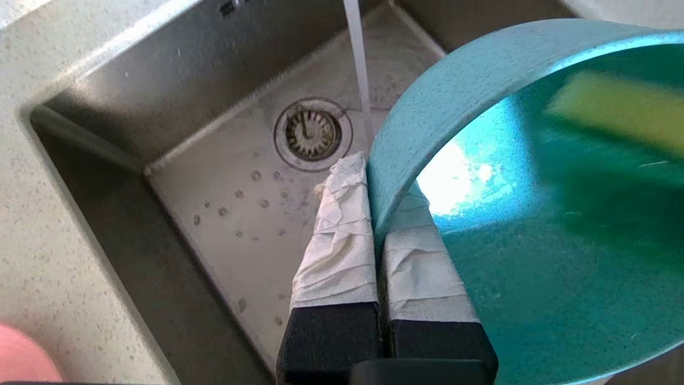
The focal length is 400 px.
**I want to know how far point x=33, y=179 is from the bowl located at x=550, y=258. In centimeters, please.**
approx 41.6 centimeters

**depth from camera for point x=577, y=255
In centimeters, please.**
About 15.3 centimeters.

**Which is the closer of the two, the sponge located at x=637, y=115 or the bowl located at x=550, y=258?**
The sponge is nearer the lens.

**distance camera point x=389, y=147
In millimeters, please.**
The camera is 106 millimeters from point x=389, y=147.

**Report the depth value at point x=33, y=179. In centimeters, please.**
Depth: 35.6 centimeters.

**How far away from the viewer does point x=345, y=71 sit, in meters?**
0.597 meters.

